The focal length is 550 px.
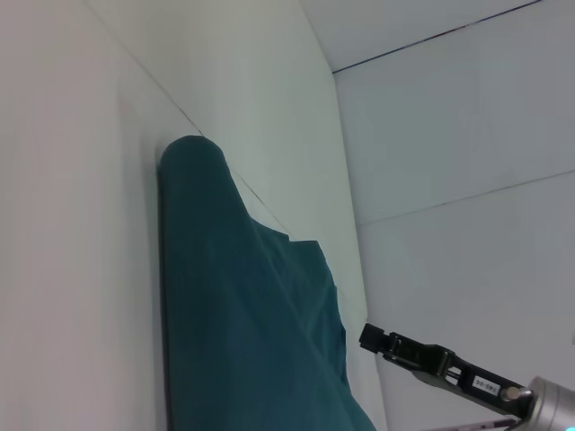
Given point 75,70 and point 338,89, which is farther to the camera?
point 338,89

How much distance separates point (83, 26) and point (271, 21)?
1.647 ft

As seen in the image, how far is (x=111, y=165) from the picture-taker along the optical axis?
1.091 ft

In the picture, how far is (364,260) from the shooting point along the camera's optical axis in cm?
100.3

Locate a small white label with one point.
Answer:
(484, 387)

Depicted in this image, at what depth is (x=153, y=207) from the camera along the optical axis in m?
0.365

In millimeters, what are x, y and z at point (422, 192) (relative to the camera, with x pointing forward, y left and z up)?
(1005, -258, 49)

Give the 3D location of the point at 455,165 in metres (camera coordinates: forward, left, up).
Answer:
(0.993, -0.314, 0.097)

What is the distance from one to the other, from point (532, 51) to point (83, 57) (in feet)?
2.983

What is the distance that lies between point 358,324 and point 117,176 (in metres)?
0.597

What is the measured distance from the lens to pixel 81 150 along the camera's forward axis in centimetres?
30.9

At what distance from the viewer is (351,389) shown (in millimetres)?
724

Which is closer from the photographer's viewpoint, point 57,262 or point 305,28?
point 57,262

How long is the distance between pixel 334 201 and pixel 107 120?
1.998ft

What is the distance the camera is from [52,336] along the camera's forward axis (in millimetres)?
254

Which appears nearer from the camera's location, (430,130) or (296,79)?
(296,79)

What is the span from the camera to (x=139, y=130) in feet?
1.230

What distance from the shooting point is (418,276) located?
94.7 cm
